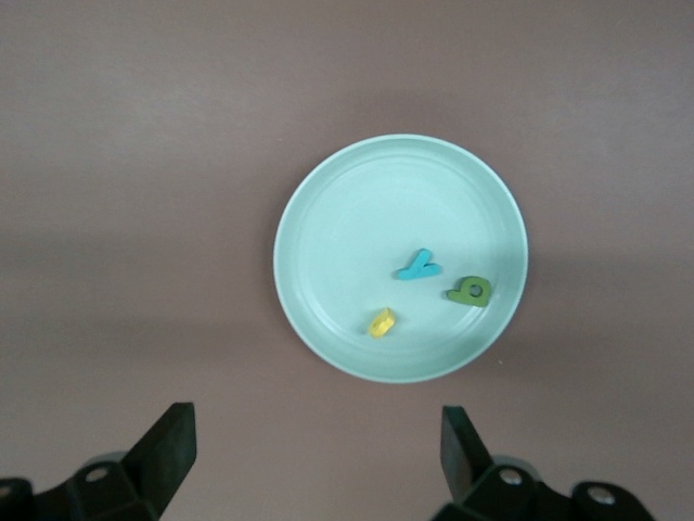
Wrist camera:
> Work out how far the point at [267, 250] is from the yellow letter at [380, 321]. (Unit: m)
Straight line: 0.112 m.
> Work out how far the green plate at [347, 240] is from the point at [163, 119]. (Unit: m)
Straight line: 0.178 m.
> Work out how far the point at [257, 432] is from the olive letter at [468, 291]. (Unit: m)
Straight line: 0.232 m.
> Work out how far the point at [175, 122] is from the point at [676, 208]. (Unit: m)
Straight line: 0.415 m.
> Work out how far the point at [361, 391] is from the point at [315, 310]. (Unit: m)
Straight line: 0.090 m.
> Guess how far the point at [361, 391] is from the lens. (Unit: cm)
About 37.9 cm.
